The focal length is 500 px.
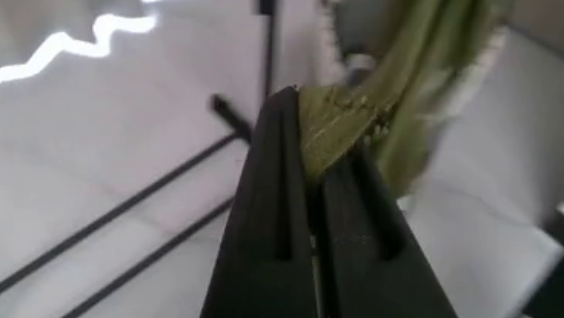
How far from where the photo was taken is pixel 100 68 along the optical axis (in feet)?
4.46

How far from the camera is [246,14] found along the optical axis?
1517mm

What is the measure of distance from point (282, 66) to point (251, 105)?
17.5 centimetres

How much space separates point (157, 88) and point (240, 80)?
0.23m

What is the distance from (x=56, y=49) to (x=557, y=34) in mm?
1453

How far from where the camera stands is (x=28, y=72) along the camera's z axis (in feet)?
4.36

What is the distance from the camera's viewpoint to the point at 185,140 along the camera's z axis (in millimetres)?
1243

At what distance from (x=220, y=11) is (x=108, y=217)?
746 mm

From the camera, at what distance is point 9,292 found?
1007 mm

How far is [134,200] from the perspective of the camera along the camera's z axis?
114.0 cm

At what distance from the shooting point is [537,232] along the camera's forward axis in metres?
1.17

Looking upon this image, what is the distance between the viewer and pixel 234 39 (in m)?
1.46

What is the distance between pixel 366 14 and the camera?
1.18 meters

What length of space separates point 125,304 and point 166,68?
2.156 ft

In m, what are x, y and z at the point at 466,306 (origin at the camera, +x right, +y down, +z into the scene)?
(0.377, 0.300, 1.061)

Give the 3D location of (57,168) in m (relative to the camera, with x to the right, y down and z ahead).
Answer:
(-0.540, 0.022, 1.177)

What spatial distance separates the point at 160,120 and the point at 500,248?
860 millimetres

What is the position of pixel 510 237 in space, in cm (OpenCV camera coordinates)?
(51.4, 17.4, 115.6)
